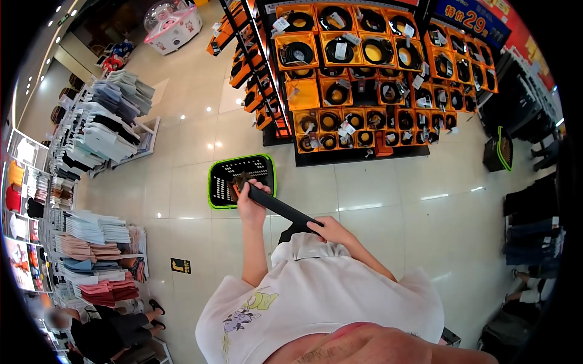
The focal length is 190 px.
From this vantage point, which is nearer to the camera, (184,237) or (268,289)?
(268,289)

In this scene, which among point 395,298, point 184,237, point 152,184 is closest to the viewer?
point 395,298

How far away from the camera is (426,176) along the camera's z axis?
1472mm

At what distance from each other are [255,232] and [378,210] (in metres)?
1.33

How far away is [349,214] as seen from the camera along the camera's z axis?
1543 mm

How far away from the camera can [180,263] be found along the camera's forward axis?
165.9 centimetres

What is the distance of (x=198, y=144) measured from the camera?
1.98m

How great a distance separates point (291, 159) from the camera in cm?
173.4

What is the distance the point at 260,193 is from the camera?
1.650ft

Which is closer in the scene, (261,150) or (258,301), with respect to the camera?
(258,301)

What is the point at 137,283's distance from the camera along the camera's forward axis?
4.767ft

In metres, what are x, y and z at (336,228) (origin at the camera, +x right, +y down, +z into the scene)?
(0.132, 0.124, 0.486)

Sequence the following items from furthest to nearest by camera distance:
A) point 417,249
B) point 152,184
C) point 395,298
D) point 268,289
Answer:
point 152,184, point 417,249, point 268,289, point 395,298

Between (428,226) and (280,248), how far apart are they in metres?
1.60

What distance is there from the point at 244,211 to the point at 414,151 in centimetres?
180.7

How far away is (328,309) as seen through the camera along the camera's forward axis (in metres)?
0.23

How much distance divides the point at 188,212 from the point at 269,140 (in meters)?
1.17

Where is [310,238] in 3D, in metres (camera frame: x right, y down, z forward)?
(0.086, 0.206, 0.664)

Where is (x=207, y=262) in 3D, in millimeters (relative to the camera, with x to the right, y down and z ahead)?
(-810, 819, 1664)

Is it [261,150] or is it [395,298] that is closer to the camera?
[395,298]

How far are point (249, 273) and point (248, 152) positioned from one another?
147.8cm

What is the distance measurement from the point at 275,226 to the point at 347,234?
125.1 cm

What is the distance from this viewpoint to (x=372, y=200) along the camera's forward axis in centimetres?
151.0
